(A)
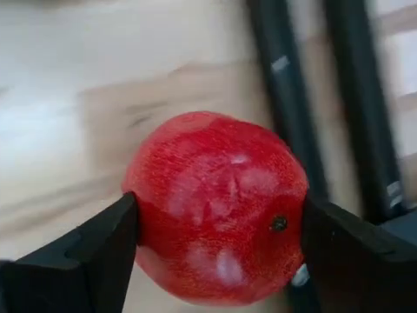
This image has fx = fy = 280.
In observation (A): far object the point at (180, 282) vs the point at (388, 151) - the point at (388, 151)
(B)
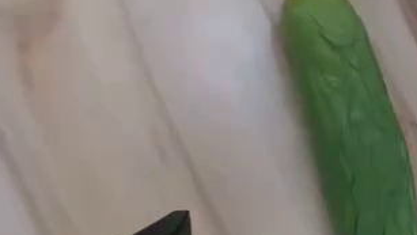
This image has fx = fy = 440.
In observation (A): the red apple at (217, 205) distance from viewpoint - 9.0 cm
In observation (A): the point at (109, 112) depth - 15.4 cm
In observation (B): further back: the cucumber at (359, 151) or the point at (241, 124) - the point at (241, 124)
